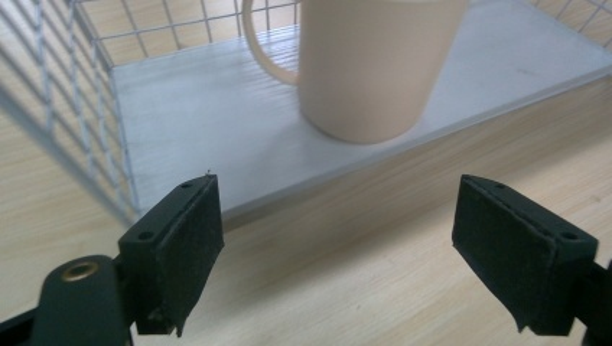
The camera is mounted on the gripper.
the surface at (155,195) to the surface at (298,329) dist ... 10 cm
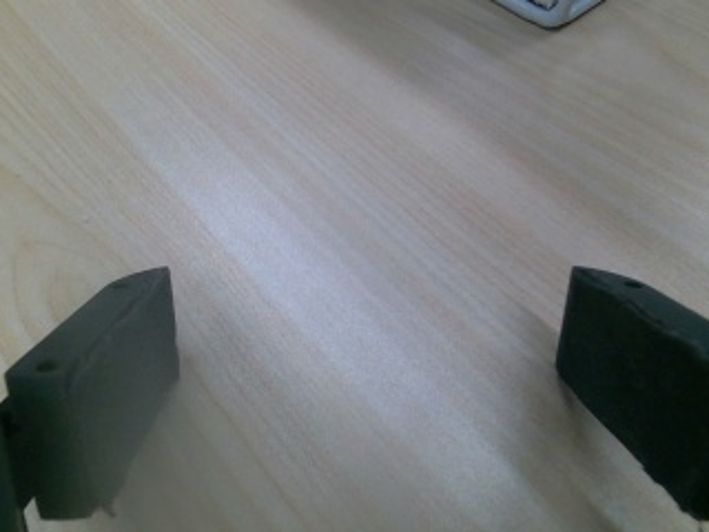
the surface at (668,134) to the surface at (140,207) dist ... 14 cm
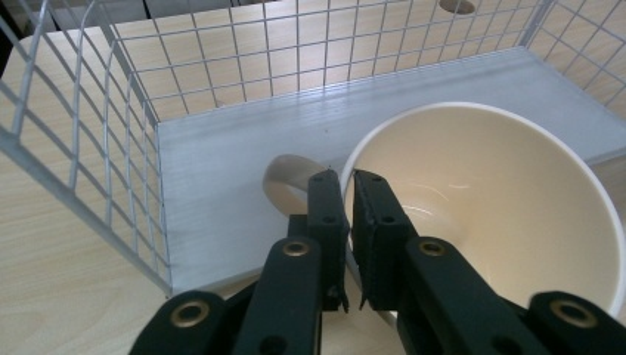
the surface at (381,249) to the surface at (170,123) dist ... 24 cm
